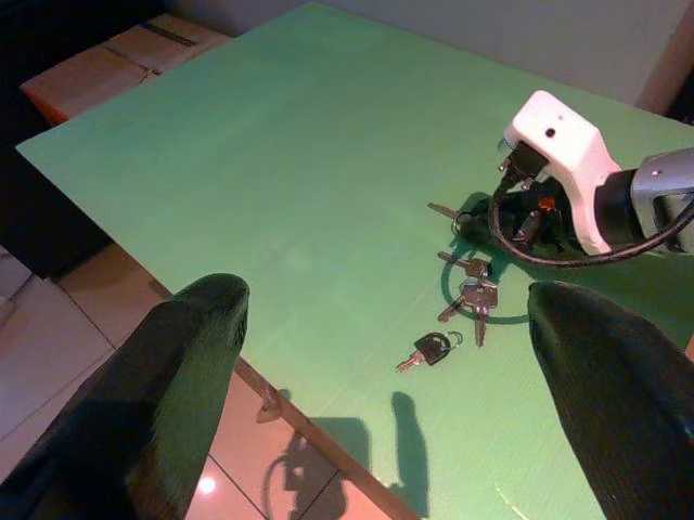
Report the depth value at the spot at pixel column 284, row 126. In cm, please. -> About 46.7 centimeters from the camera.
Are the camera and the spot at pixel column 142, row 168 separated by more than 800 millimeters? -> No
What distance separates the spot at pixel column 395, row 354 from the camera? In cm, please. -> Roughly 30.6 centimeters.
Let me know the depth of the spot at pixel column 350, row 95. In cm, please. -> The spot at pixel column 350, row 95 sits about 49.6 centimeters away.
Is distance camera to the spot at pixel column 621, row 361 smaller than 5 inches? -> Yes
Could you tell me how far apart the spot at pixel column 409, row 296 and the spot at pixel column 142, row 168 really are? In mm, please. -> 294 millimeters or so.
